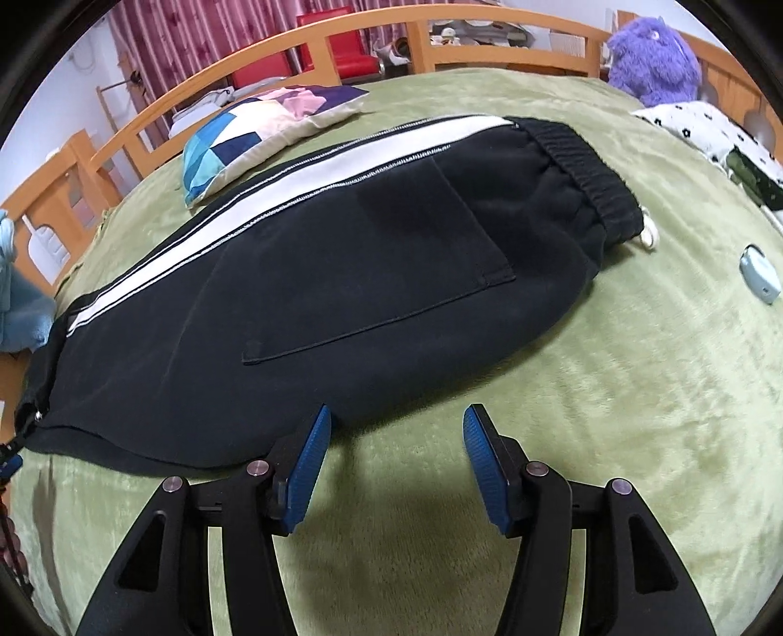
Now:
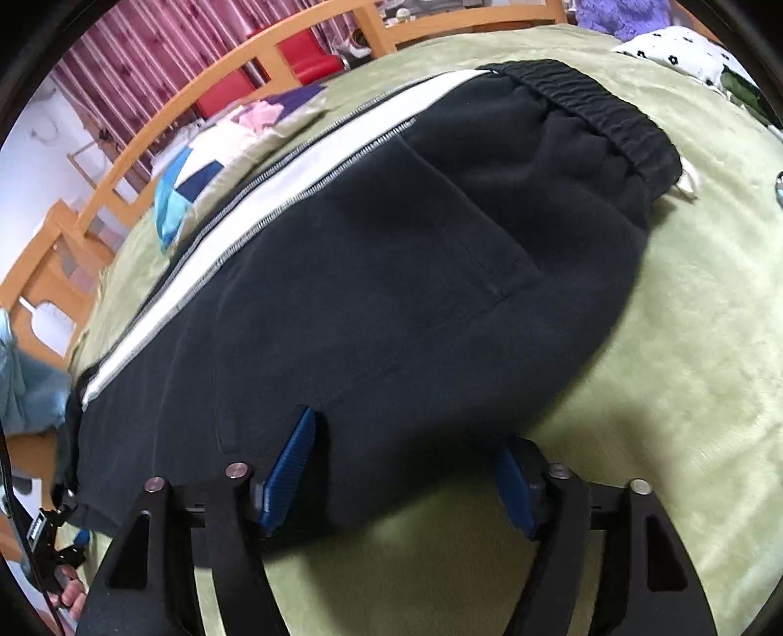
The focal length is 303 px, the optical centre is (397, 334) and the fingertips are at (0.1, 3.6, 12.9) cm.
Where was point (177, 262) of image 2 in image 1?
[210, 214]
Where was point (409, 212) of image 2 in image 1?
[426, 214]
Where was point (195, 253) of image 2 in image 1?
[229, 209]
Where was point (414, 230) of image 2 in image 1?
[427, 228]
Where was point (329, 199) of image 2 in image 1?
[359, 193]
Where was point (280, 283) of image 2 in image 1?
[311, 249]
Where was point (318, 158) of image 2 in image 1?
[358, 158]
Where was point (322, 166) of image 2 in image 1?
[361, 165]
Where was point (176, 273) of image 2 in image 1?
[206, 223]
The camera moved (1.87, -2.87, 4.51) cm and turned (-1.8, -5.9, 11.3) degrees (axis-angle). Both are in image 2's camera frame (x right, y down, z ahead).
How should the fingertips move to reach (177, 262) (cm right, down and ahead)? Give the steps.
Same point in image 1: (210, 214)
Lens distortion: too large to triangulate
Depth ≈ 23.5 cm
Right of the camera ≈ -21.7 cm
Down from the camera ≈ -7.0 cm
From the fingertips = (right, down, depth) − fingertips = (-21.7, -7.0, 23.5) − (0.1, 3.6, 12.9) = (-21.8, -10.6, 10.6) cm
Between the fingers? no
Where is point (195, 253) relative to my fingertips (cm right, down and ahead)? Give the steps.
Same point in image 1: (229, 209)
Lens distortion: too large to triangulate
Depth ≈ 22.5 cm
Right of the camera ≈ -18.6 cm
Down from the camera ≈ -7.4 cm
From the fingertips = (right, down, depth) − fingertips = (-18.6, -7.4, 22.5) − (0.1, 3.6, 12.9) = (-18.7, -11.0, 9.6) cm
Between the fingers? no
